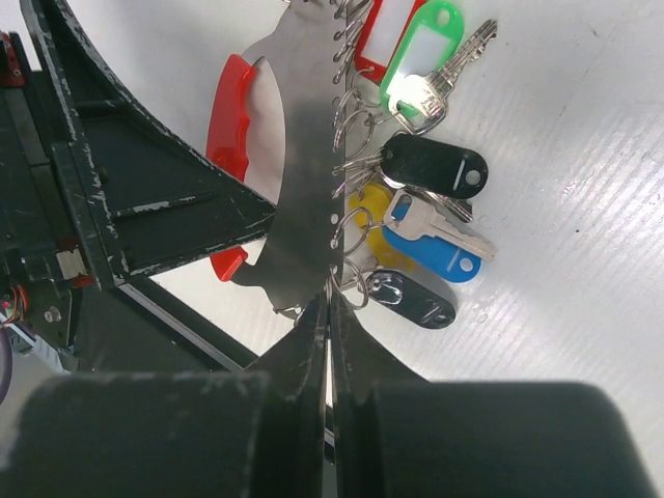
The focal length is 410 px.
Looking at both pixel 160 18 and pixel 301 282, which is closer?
pixel 301 282

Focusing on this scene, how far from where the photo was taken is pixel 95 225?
0.132 meters

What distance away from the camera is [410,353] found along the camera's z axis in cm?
21.4

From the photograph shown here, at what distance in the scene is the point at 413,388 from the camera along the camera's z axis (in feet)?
0.110

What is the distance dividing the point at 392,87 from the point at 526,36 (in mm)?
55

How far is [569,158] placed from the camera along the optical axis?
6.25 inches

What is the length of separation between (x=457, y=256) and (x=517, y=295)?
33 mm

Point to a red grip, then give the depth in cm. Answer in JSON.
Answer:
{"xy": [231, 113], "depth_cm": 20.6}

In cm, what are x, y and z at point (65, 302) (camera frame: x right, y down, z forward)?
(-22.6, 4.1, 33.9)

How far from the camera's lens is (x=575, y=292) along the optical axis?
0.170 metres

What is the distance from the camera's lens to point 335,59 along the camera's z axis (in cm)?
17.4

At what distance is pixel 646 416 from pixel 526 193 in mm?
108

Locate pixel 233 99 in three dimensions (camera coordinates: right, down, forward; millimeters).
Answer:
(-51, -79, 206)

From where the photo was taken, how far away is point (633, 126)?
0.483 ft

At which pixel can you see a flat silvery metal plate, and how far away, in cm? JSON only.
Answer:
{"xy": [306, 156], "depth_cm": 17.2}

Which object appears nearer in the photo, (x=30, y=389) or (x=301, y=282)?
(x=301, y=282)

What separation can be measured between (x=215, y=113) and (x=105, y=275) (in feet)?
0.375

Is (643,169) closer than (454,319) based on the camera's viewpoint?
Yes

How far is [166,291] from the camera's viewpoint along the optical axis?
29.1cm
